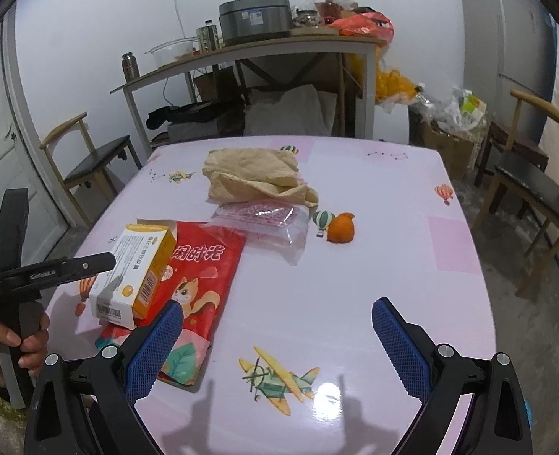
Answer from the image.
### Which of these two is further from the camera: the point at [93, 132], the tan cloth? If it isn't there, say absent.
point at [93, 132]

### Of the point at [334, 286] and the point at [134, 63], which lies nearer to the camera?
point at [334, 286]

### Checking: how far is the point at [148, 89] from my camera right now, in centimeters?
115.6

